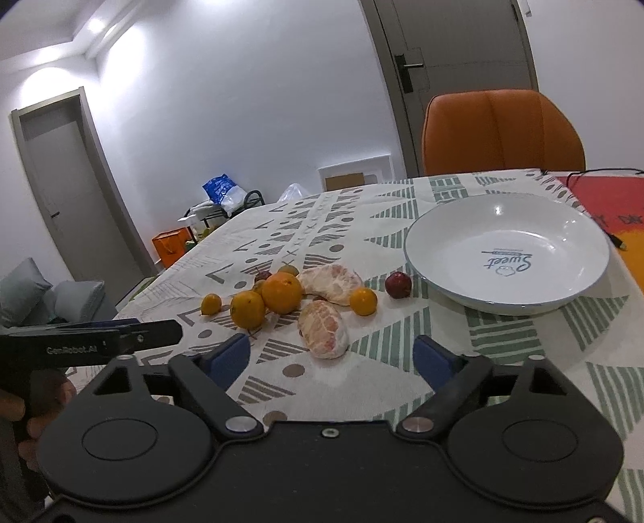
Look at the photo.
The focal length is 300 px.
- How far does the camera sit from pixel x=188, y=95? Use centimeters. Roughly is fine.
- About 182 centimeters.
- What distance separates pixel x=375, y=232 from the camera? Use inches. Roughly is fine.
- About 16 inches.
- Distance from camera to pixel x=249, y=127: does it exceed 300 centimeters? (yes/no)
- No.
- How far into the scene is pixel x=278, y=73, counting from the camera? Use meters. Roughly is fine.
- About 1.60 meters.
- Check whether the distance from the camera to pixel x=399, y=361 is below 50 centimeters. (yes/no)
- Yes.
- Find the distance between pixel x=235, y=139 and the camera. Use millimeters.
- About 1928 millimeters.
